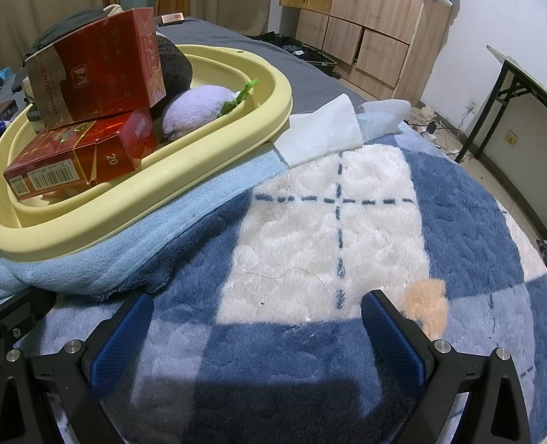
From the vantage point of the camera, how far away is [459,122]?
54.28 inches

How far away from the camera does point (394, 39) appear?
1.156 m

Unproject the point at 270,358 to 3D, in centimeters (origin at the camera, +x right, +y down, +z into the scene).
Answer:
(0.0, 5.1, 8.6)

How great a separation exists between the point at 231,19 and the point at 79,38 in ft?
6.589

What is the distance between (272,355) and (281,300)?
2.3cm

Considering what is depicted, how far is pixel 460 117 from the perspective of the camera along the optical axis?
1352mm

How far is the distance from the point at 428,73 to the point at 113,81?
2.037 m

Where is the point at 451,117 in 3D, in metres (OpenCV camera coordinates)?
(1.315, -0.751, 1.422)

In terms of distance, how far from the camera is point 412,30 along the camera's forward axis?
1.026 metres

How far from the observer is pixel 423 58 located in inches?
48.17

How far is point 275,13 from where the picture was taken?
161.7 centimetres

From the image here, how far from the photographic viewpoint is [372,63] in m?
1.381

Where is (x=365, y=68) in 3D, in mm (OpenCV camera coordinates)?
(649, -1048, 1448)

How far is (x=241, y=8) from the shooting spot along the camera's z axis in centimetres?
142.6

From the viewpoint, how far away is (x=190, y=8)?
1216mm

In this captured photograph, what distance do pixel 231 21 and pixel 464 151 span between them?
1839 mm
